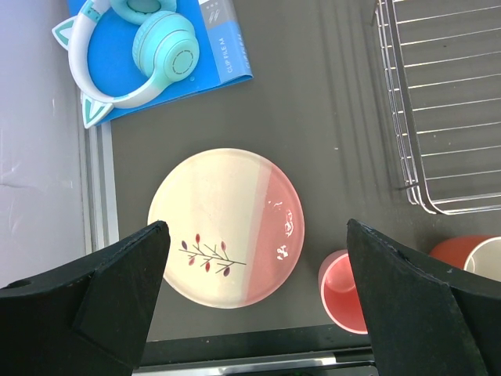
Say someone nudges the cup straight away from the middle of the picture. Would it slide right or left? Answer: Right
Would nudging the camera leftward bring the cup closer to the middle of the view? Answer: No
